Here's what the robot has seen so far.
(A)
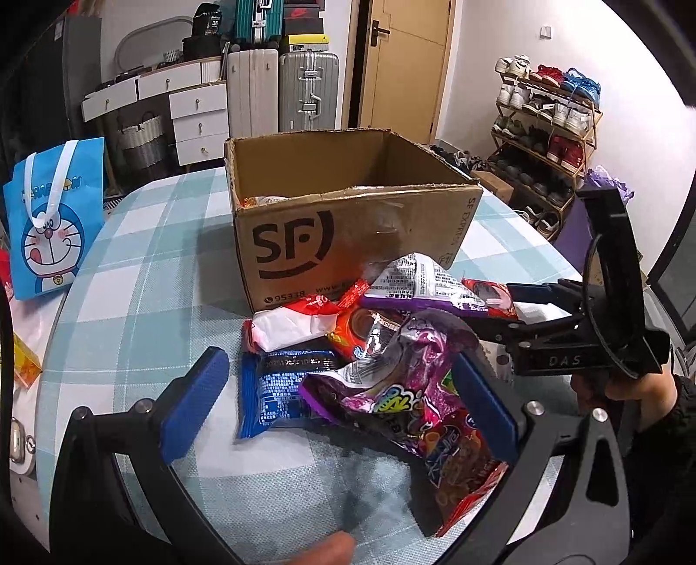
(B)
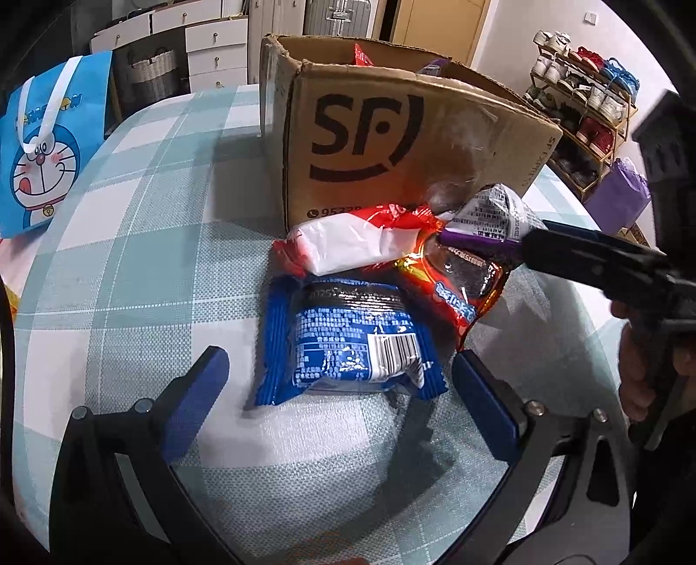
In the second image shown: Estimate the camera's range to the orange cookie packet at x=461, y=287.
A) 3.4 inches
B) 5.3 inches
B
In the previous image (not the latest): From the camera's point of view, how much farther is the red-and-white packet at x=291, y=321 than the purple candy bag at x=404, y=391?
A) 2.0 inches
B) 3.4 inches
A
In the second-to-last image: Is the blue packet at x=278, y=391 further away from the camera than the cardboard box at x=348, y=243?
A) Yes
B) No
B
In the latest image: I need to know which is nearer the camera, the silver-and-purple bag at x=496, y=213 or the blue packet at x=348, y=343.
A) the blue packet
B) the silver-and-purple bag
A
